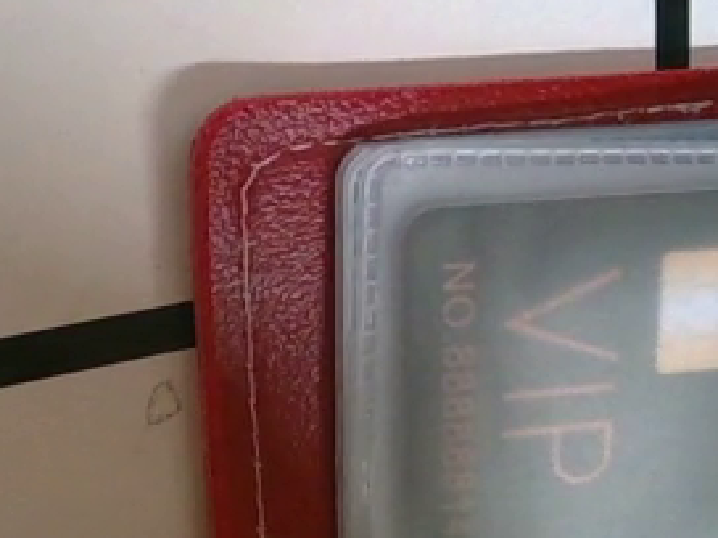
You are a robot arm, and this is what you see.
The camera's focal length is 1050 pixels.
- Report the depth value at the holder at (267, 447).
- Roughly 8.6 centimetres
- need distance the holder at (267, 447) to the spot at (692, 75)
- Roughly 5.1 centimetres
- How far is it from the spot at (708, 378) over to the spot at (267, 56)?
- Roughly 4.8 centimetres
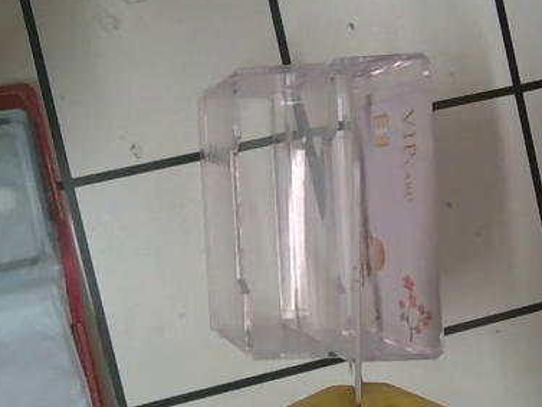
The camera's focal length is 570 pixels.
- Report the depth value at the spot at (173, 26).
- Roughly 24.8 centimetres
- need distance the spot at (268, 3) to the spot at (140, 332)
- Roughly 15.1 centimetres
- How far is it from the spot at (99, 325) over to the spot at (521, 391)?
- Roughly 18.9 centimetres
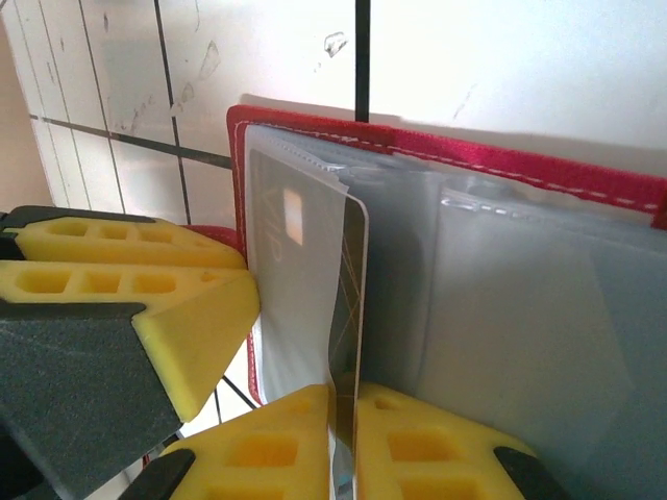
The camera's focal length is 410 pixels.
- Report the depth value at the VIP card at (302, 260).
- Roughly 9.4 centimetres
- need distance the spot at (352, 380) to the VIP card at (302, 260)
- Roughly 2.9 centimetres
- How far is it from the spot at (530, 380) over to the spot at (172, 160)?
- Roughly 15.2 centimetres
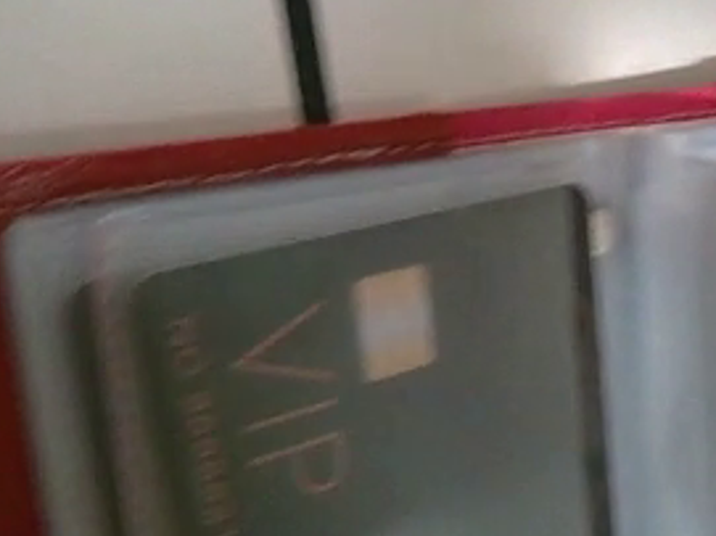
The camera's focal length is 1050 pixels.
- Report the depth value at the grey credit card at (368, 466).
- Roughly 11.1 centimetres
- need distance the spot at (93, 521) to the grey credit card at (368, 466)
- Roughly 2.7 centimetres
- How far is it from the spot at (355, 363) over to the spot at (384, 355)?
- Roughly 0.3 centimetres
